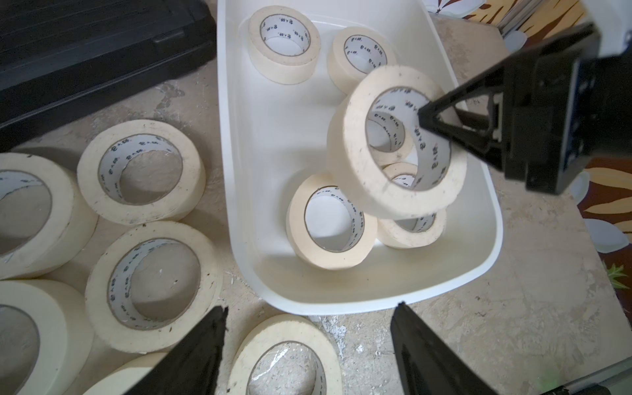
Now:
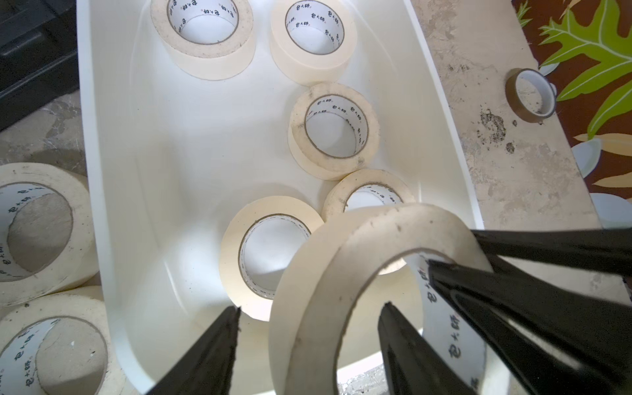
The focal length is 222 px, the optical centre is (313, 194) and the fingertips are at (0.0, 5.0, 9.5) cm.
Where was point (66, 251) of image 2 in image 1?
[176, 190]
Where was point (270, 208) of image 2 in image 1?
[328, 181]
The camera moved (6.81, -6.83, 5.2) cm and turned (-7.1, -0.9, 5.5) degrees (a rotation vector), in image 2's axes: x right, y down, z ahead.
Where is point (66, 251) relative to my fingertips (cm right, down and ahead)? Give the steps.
In image 1: (176, 190)
Lens distortion: small
Corrected for the turn = (176, 190) rotated by (7.1, 0.9, -5.5) degrees = (179, 176)
Disparity in x = 179 - 66 = 113 px
Pixels from centre = 179 - 313 = -134 px
Depth = (focal length · move right - pixels from centre · move ahead) / disparity = (222 · 6.81 - (-134) · 5.2) / 113 = (1511.82 - (-696.8)) / 113 = 2208.62 / 113 = 19.5 cm
Right of the camera ≈ -21.8 cm
Down from the camera ≈ 4.8 cm
Offset = (right, down, depth) - fingertips = (-21.8, 4.8, 19.5) - (0.0, 5.0, 9.5) = (-21.8, -0.2, 10.0) cm
If I closed now, would that point be between the fingertips? no
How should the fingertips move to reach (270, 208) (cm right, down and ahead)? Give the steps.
In image 1: (328, 181)
Lens distortion: small
Corrected for the turn = (328, 181) rotated by (7.1, 0.9, -5.5) degrees = (329, 151)
Disparity in x = 329 - 270 = 59 px
Pixels from centre = 329 - 313 = 16 px
Depth = (focal length · move right - pixels from centre · move ahead) / disparity = (222 · 6.81 - 16 · 5.2) / 59 = (1511.82 - 83.2) / 59 = 1428.62 / 59 = 24.2 cm
Right of the camera = (x - centre x) · depth / focal length = (270 - 313) · 24.2 / 222 = -4.7 cm
Down from the camera = (y - centre y) · depth / focal length = (208 - 194) · 24.2 / 222 = 1.5 cm
Offset = (right, down, depth) - fingertips = (-4.7, 1.5, 24.2) - (0.0, 5.0, 9.5) = (-4.7, -3.5, 14.7) cm
If I closed now, would that point be between the fingertips? no
